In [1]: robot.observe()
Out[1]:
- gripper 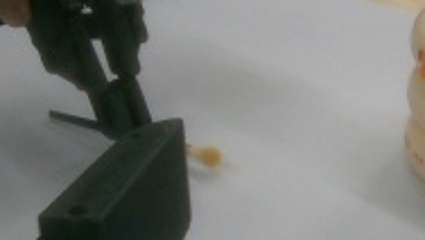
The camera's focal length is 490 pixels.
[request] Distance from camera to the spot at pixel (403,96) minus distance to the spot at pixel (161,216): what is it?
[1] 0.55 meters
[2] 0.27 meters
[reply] 2
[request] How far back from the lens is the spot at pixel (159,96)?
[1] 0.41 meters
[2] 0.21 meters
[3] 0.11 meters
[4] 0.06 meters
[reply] 1
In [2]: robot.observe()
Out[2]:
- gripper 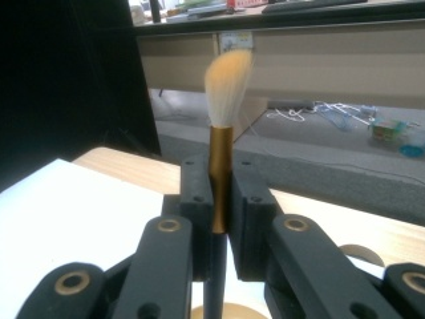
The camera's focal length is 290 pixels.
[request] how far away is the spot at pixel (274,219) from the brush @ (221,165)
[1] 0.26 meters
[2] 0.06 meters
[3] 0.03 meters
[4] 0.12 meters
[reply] 3
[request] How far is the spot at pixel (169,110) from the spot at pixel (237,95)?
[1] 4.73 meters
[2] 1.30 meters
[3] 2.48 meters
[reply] 3
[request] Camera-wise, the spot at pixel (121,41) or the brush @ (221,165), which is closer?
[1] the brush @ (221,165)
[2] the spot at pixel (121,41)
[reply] 1
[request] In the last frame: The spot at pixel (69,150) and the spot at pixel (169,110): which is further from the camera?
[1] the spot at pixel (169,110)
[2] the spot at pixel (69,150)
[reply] 1
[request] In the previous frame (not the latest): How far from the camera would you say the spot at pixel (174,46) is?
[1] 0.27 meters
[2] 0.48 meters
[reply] 2
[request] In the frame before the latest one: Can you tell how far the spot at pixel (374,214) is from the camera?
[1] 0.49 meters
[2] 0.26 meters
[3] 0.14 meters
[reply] 2
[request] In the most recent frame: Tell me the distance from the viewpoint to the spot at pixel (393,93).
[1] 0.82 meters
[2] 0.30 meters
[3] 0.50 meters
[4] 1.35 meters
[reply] 4
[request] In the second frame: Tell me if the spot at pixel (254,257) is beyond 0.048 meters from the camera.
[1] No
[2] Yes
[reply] 2
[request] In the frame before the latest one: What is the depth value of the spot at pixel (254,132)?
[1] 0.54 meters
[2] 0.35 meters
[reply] 2
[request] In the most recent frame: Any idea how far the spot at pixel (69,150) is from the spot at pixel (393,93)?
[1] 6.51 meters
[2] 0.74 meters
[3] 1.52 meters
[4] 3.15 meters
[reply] 3
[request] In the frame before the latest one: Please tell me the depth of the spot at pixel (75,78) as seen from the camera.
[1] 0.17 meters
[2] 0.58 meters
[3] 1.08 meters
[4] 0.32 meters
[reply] 4
